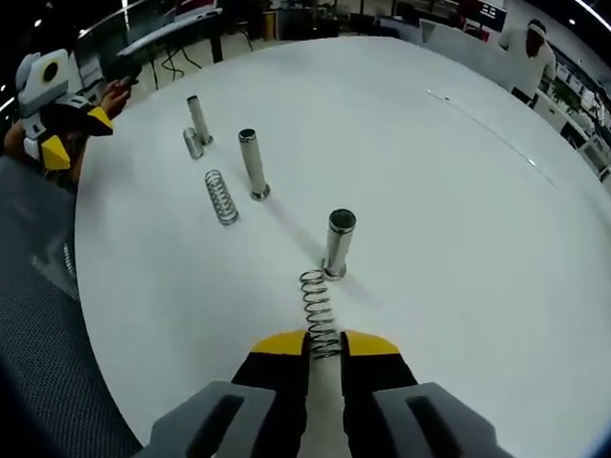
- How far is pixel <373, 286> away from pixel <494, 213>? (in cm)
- 15.4 centimetres.
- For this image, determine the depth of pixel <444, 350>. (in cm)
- 10.7 centimetres.
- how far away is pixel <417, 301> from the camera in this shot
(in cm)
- 12.6 centimetres.
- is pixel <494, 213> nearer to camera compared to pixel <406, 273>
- No.
